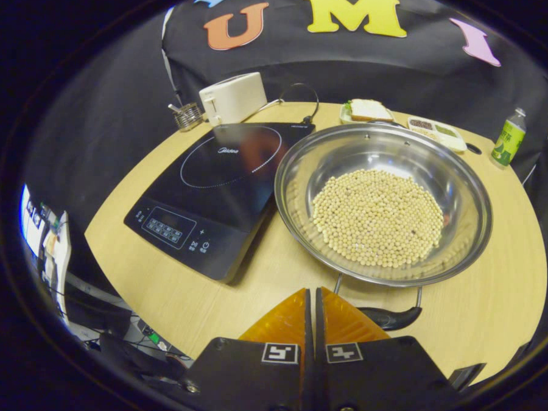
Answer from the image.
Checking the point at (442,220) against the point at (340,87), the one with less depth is the point at (442,220).
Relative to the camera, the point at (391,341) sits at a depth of 55 millimetres.
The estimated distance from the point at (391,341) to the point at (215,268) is 183 millimetres.
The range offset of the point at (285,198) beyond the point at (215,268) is 30 millimetres.
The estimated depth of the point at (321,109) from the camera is 555 millimetres.
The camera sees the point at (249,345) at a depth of 66 millimetres.
